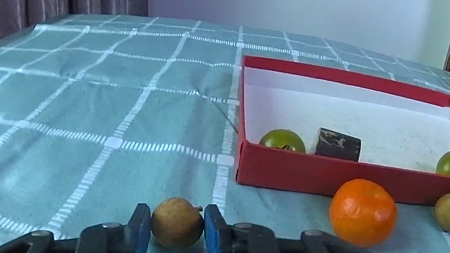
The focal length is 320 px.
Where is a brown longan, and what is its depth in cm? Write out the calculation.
Location: (177, 221)
Endpoints: (177, 197), (177, 248)
Size in pixels = 248 − 197 = 51 px
True size ≈ 2.4 cm
Depth = focal length × true size ÷ size in pixels = 320 × 2.4 ÷ 51 = 15.1 cm
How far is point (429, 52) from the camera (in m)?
0.866
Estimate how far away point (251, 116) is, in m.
0.294
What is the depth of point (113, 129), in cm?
26.4
